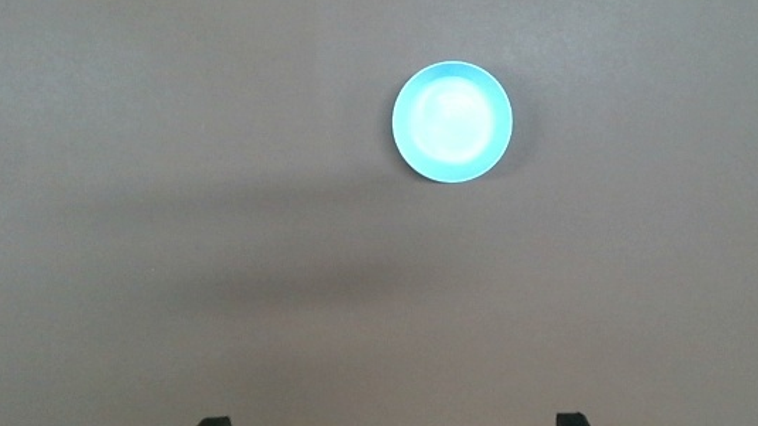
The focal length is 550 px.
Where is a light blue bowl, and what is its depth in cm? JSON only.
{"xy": [451, 109], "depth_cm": 57.8}
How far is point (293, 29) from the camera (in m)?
0.571
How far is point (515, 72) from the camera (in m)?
0.575
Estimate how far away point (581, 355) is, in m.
0.643
